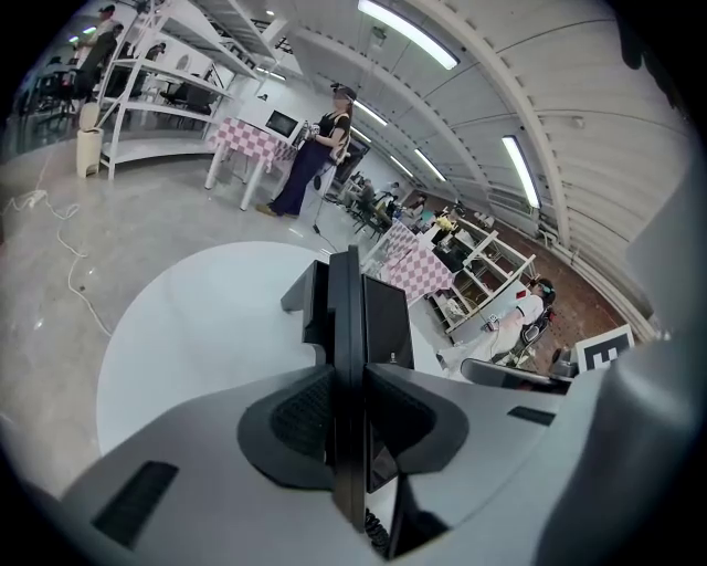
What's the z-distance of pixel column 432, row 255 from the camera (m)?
Maybe 1.431 m.

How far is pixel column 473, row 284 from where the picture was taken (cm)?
That's 299.5 cm.

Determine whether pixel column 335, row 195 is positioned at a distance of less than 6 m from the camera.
Yes

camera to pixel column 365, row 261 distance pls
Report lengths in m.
About 2.282 m.

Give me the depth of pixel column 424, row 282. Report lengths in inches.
About 63.1 in from the camera.

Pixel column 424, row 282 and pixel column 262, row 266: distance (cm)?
Around 163.6 cm, point to point.

